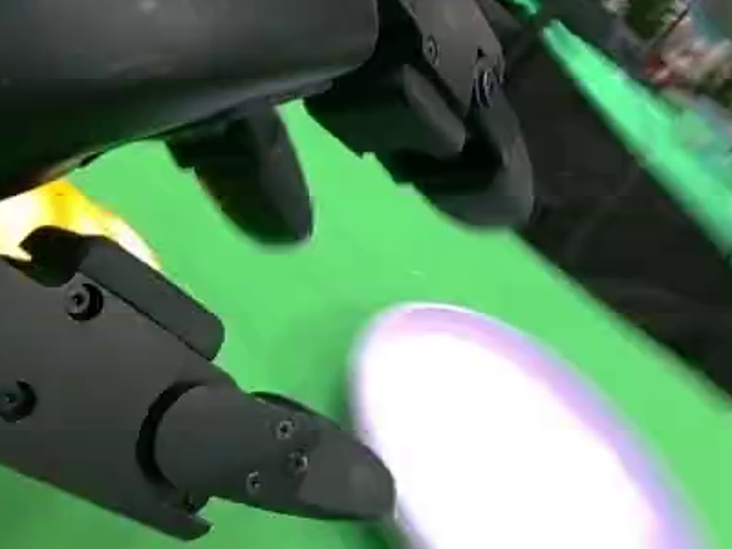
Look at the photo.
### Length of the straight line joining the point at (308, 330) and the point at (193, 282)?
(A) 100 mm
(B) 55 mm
B

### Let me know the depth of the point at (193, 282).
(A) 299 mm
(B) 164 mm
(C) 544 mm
A

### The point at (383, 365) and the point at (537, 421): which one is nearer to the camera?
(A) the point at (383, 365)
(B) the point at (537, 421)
A

